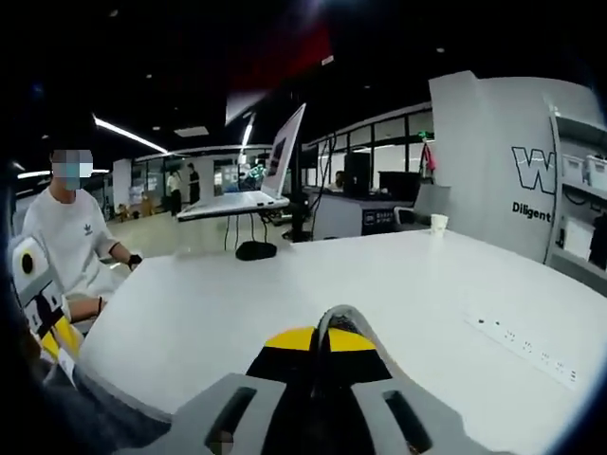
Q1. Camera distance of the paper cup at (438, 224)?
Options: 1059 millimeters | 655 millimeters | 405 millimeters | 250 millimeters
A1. 655 millimeters

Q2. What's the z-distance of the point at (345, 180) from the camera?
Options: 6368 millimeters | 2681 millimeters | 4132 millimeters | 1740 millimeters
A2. 2681 millimeters

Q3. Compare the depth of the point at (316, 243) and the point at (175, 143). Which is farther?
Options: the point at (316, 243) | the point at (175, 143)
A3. the point at (175, 143)

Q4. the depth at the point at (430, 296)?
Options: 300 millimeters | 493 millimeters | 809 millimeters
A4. 300 millimeters

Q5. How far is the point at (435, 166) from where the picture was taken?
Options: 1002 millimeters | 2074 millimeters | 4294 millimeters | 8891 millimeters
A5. 2074 millimeters

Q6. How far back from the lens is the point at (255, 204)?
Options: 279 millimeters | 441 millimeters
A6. 441 millimeters

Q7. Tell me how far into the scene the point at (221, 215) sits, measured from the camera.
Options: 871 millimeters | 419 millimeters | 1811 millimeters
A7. 419 millimeters

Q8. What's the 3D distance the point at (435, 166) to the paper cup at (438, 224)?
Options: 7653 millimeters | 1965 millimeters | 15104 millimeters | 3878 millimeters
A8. 1965 millimeters

